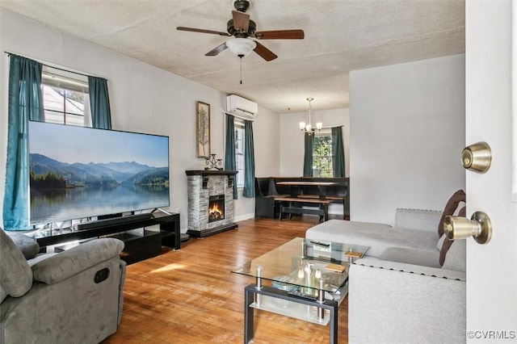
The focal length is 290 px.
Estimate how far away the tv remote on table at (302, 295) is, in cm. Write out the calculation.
Opposite edges: (287, 291), (317, 299)
Actual size ~ 19.4 cm
Size in the image = sqrt((317 - 287)**2 + (299 - 291)**2) = 31 px
Distance = focal length * actual size / size in the image = 290 * 19.4 / 31 = 181.5 cm
